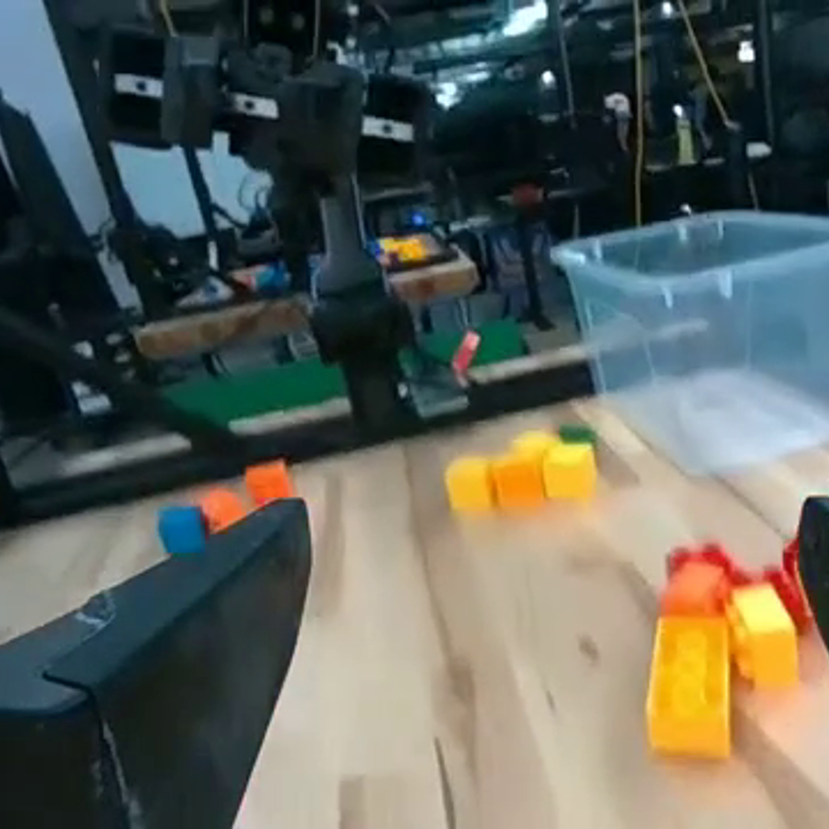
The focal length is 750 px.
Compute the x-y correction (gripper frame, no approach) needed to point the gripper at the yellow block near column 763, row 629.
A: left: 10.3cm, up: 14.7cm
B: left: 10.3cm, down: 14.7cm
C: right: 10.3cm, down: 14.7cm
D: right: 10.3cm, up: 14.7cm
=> C
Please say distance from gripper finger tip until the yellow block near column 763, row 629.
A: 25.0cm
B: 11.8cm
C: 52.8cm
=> A
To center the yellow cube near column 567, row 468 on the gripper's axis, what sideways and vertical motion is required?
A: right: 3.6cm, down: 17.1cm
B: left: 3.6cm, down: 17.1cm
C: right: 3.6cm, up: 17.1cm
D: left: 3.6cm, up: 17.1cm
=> A
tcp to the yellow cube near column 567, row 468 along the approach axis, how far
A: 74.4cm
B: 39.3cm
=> B
